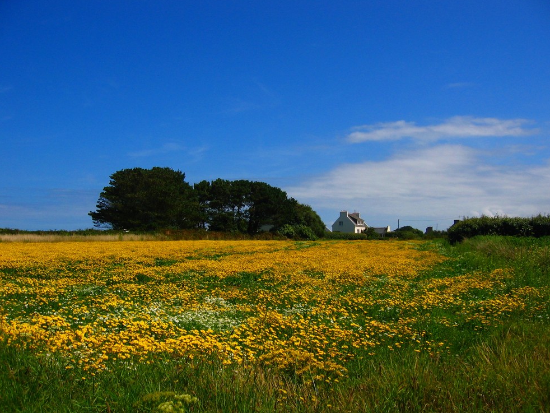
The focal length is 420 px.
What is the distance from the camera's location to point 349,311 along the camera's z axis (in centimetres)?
918

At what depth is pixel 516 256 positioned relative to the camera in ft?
58.6

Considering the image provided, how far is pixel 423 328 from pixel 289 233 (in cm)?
5935

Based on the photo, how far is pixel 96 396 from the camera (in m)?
3.72

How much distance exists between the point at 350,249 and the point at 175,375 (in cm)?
2626

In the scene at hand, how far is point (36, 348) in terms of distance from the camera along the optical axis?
4.69 m

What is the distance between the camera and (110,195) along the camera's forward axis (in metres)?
63.8

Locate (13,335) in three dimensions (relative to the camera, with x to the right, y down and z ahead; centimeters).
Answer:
(-315, 155, 501)

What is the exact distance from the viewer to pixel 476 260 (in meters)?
18.5

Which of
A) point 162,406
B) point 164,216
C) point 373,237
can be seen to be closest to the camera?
point 162,406

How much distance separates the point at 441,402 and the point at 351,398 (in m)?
0.82

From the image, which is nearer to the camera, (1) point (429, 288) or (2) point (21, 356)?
(2) point (21, 356)

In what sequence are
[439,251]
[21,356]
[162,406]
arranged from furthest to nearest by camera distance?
1. [439,251]
2. [21,356]
3. [162,406]

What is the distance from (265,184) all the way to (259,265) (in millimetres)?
59326

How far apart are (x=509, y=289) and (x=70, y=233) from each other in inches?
1721

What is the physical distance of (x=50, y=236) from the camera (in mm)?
39668

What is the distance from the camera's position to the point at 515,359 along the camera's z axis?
482cm

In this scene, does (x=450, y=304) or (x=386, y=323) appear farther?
(x=450, y=304)

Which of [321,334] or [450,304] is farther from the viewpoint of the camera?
[450,304]

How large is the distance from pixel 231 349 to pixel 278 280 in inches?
321

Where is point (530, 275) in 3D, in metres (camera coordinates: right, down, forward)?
(8.03, 2.18, 13.16)

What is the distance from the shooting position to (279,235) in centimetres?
6457

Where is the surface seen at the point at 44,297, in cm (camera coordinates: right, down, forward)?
(-527, 209, 954)
